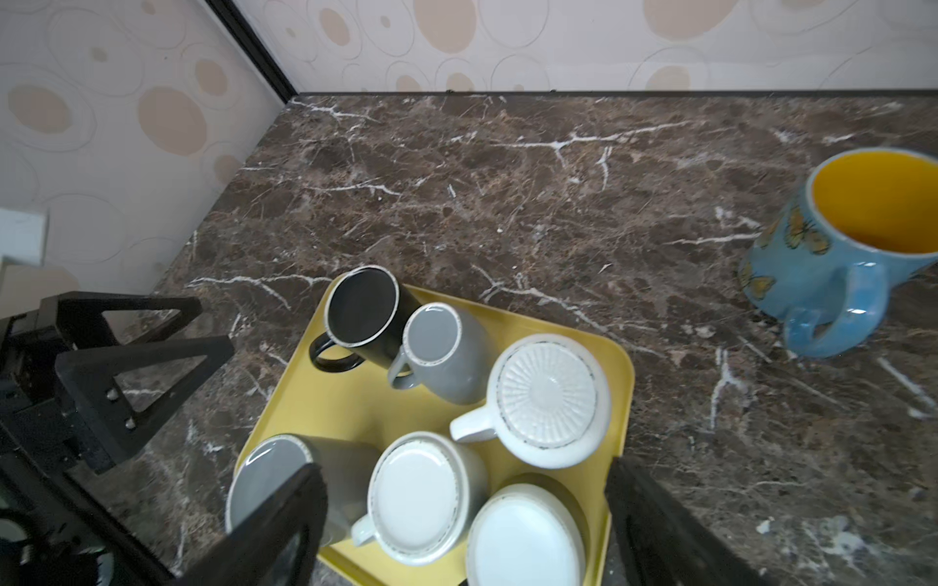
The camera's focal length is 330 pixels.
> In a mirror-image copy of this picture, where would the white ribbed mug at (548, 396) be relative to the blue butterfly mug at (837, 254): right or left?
right
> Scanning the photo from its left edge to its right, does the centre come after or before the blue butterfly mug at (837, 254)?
before
